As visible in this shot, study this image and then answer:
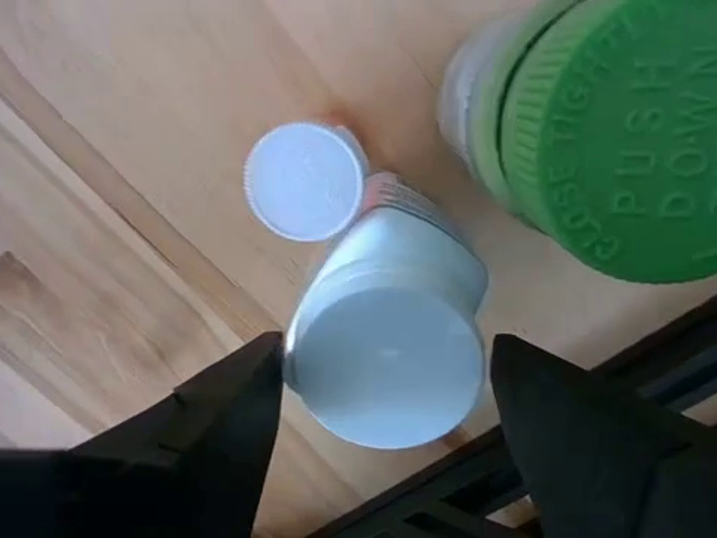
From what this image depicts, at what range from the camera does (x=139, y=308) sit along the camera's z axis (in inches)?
7.69

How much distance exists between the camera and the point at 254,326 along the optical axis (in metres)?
0.198

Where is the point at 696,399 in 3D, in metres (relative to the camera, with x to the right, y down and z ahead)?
(0.130, 0.050, 0.185)

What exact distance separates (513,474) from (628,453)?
15.2 centimetres

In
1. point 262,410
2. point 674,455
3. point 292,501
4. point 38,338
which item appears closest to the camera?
point 674,455

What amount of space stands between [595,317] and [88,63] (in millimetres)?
209

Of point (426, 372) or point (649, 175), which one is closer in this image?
point (649, 175)

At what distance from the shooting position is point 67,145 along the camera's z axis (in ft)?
0.564

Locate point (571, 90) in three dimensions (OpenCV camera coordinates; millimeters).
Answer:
(29, -25, 67)

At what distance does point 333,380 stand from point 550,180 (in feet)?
0.190

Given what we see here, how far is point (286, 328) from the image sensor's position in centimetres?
19.8

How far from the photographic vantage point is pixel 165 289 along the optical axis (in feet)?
0.631

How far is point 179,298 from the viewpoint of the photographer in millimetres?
194

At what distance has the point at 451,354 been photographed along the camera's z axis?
0.099m

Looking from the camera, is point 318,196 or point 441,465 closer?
point 318,196

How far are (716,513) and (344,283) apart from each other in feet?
0.220

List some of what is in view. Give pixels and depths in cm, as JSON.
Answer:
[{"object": "green bottle", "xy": [649, 126], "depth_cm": 6.8}, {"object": "white-capped bottle", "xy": [387, 351], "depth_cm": 9.9}]

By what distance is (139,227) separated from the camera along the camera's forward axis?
183mm
